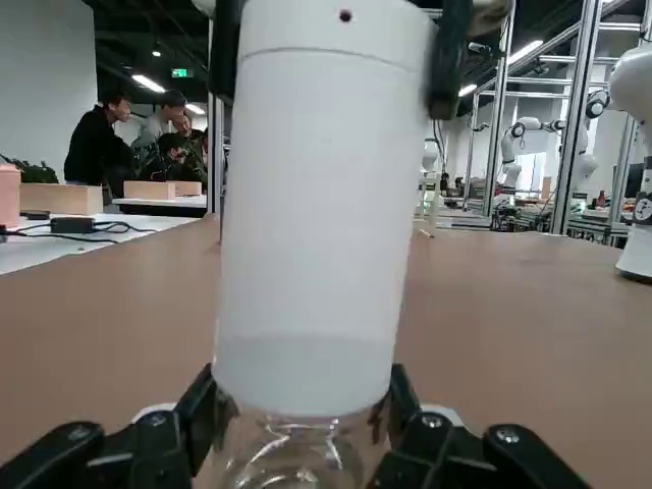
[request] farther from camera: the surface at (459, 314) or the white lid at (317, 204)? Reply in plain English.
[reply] The surface at (459, 314) is further away.
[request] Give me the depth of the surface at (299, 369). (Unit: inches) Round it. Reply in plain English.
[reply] I'd say 4 inches.
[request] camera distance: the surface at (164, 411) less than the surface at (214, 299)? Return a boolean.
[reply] True
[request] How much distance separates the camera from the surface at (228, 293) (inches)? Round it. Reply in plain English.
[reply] Around 5 inches.
